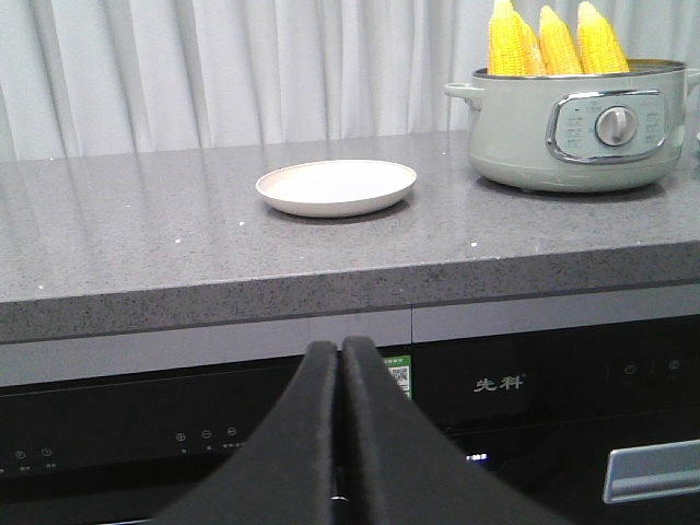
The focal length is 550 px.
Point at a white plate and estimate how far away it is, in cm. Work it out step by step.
Pixel: (329, 188)
Edge pixels: (256, 188), (410, 188)
Size in pixels = 410 - 256 = 154 px
Real size: about 18.8 cm
Depth = focal length * real size / size in pixels = 550 * 18.8 / 154 = 67.1 cm
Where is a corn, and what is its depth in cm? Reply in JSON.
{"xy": [602, 51], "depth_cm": 69.4}
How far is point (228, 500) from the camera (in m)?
0.063
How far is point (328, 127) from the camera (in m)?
1.082
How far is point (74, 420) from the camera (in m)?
0.516
